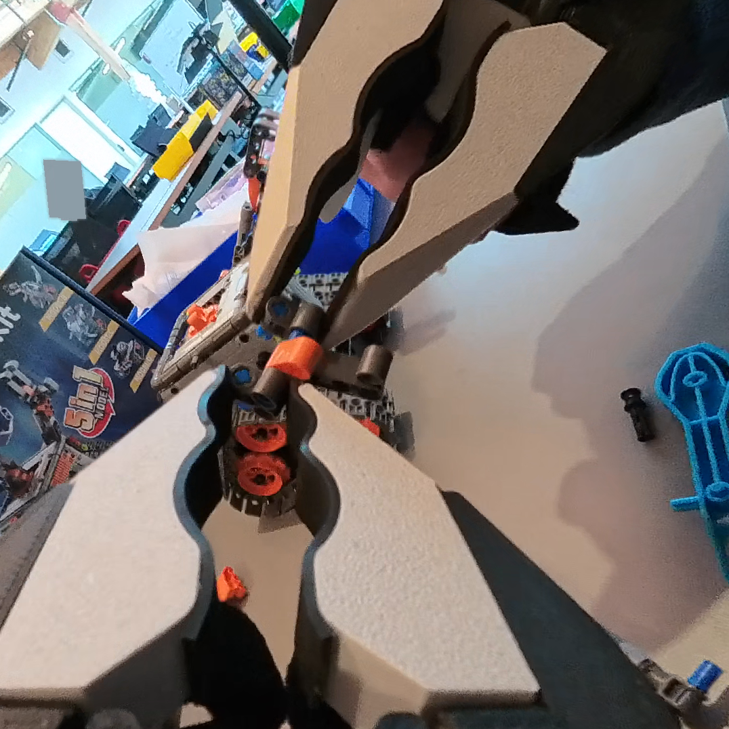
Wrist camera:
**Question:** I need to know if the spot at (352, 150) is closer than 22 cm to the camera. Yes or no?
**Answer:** yes

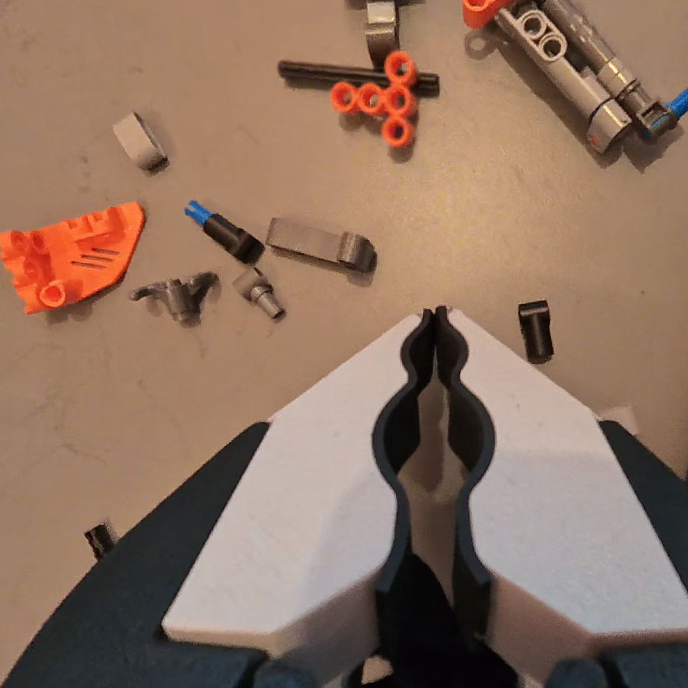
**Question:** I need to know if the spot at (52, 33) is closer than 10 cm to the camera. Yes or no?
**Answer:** no

